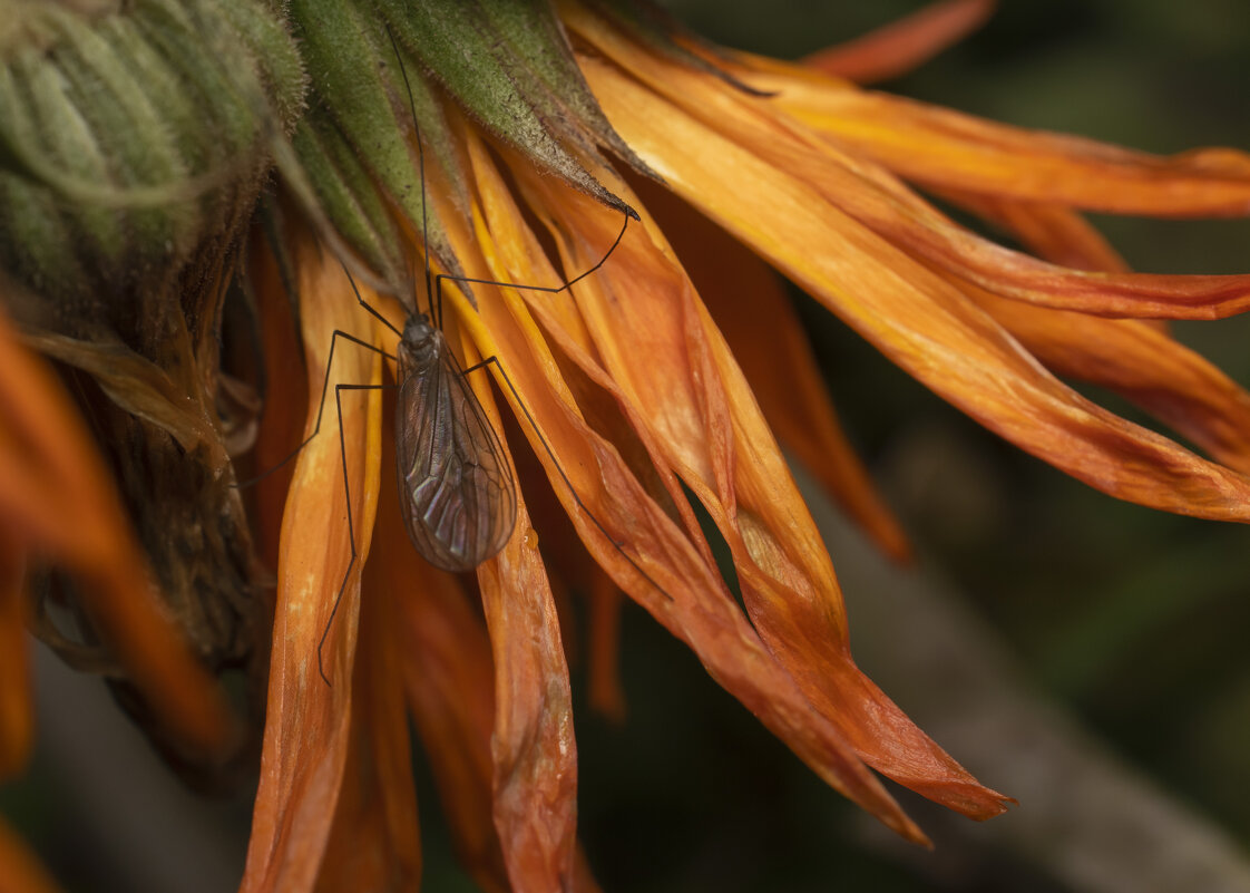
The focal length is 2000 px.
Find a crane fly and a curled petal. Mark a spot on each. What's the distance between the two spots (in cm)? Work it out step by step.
Crane fly: pixel (443, 432), depth ≈ 7.3 cm
Curled petal: pixel (642, 520), depth ≈ 6.4 cm
Offset across the image ≈ 0.8 cm
Depth offset = 7.3 - 6.4 = 0.9 cm
Straight-line distance = √(offset across the image² + depth offset²) = √(0.8² + 0.9²) = 1.2 cm
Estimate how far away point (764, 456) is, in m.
0.067
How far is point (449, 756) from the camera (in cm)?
7.6
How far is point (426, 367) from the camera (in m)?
0.072
